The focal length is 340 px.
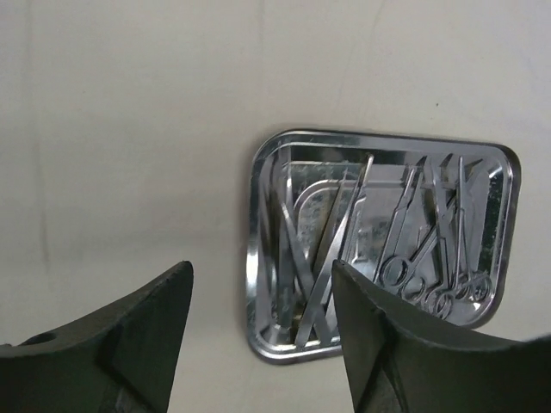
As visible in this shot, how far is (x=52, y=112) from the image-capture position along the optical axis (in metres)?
0.174

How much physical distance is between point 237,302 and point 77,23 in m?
0.183

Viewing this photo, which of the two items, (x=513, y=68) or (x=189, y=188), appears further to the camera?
(x=513, y=68)

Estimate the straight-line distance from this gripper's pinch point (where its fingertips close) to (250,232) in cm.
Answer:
7.2

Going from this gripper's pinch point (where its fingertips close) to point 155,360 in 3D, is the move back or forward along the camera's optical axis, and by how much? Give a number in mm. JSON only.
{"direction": "back", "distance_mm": 48}

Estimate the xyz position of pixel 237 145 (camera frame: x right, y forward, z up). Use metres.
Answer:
(-0.027, 0.208, 0.039)

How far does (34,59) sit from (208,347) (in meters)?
0.193

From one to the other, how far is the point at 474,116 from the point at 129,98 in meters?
0.259

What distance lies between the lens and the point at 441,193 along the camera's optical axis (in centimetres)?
27.1

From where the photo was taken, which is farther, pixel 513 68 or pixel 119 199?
pixel 513 68

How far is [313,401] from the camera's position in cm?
26.3

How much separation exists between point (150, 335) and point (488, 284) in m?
0.312

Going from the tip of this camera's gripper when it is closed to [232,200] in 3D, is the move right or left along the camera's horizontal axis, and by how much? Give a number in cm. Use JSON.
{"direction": "left", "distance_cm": 2.3}

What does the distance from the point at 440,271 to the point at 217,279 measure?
18.8cm

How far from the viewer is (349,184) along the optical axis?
0.783 feet

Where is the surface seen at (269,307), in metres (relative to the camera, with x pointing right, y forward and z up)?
(-0.008, 0.230, -0.068)

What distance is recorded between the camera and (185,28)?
0.189 meters

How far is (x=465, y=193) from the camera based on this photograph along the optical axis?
279mm

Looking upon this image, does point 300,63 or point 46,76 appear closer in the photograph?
point 46,76

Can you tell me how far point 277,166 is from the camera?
218 millimetres

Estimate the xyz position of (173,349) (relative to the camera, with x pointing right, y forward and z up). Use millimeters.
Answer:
(-38, 119, -50)

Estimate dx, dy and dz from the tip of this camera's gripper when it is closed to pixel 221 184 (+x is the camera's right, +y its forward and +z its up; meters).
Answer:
(-0.029, 0.060, 0.040)

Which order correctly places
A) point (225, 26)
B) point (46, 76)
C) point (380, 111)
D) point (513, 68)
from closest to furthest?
point (46, 76) < point (225, 26) < point (380, 111) < point (513, 68)

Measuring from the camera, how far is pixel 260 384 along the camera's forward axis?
0.242 meters

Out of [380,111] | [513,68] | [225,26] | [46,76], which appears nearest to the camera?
[46,76]

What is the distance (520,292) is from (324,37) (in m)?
0.311

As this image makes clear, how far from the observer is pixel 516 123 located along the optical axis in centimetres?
29.3
